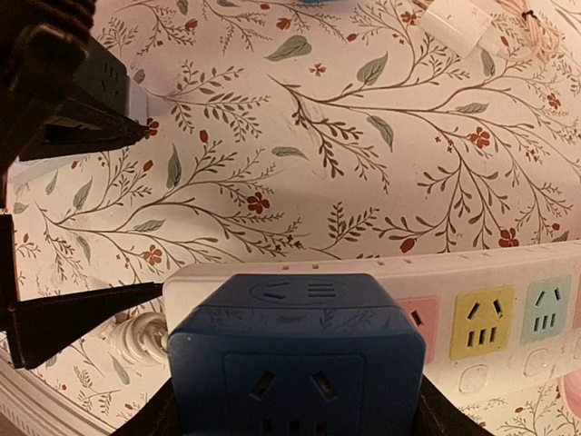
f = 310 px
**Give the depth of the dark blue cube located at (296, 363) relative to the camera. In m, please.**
~0.061 meters.

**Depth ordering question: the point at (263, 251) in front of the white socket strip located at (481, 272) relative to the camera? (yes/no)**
No.

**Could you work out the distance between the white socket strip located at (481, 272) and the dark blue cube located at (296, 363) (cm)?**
~9.6 centimeters.

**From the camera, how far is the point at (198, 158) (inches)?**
~8.2 inches.

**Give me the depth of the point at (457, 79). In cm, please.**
~18.9 centimeters.

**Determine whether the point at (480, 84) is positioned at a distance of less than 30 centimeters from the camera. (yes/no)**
Yes.

